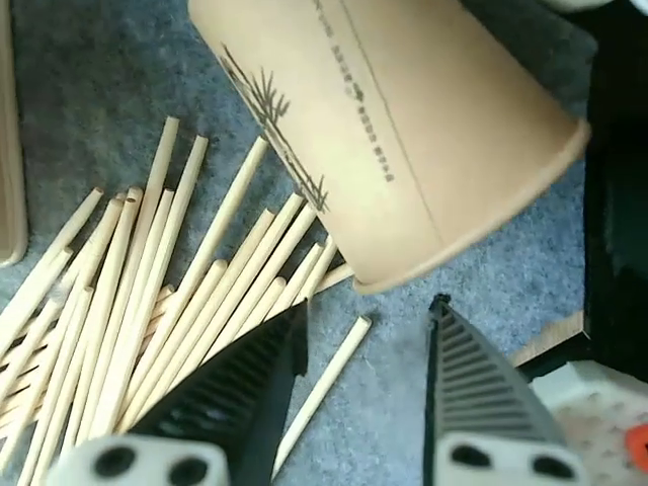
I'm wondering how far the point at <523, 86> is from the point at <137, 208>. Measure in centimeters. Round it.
Looks like 15 cm.
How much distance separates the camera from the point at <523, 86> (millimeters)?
Approximately 100 mm.
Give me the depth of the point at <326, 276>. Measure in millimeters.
The camera is 184 mm from the point at <326, 276>.
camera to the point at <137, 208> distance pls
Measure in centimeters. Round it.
Depth: 18 cm.
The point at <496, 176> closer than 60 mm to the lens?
No
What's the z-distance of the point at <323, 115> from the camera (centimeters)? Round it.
10 cm.
